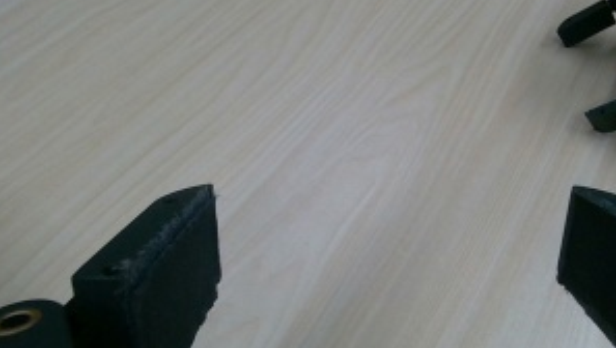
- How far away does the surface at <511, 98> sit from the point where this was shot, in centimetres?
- 33.2 cm.
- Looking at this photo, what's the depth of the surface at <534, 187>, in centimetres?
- 28.8 cm, roughly.
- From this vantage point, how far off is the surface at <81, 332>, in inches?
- I'd say 2.6 in.
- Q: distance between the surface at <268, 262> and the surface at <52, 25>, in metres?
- My estimate is 0.288 m.
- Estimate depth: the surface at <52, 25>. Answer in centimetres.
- About 39.7 cm from the camera.
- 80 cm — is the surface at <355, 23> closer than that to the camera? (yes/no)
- Yes
